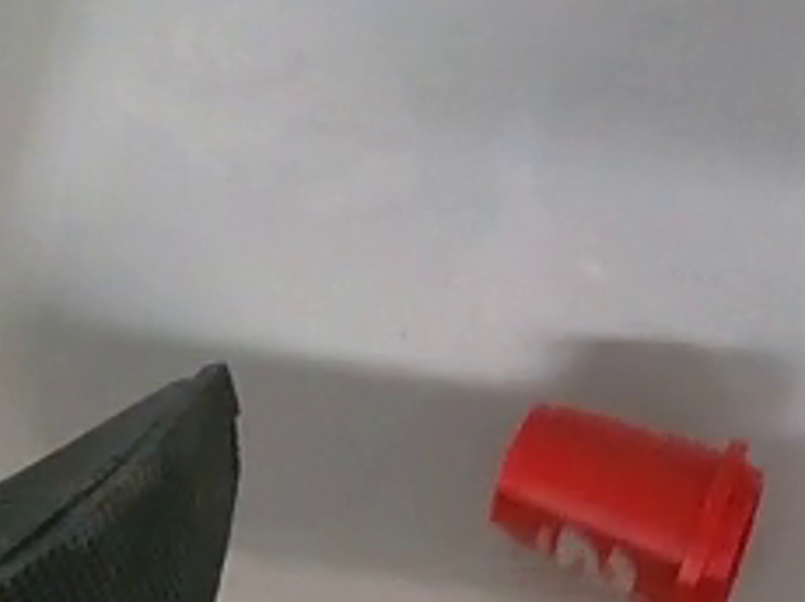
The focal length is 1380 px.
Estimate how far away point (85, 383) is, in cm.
26.3
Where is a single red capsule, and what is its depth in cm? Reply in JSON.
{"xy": [628, 516], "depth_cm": 23.5}
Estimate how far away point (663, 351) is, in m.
0.267
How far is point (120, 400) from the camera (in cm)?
26.3
